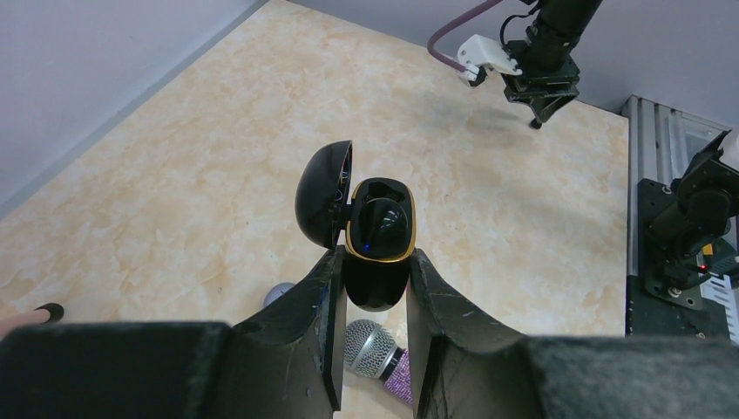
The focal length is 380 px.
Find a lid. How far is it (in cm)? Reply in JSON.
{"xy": [322, 195], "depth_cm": 11.4}
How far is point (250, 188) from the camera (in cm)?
48.4
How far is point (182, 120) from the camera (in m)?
0.535
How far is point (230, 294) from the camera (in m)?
0.405
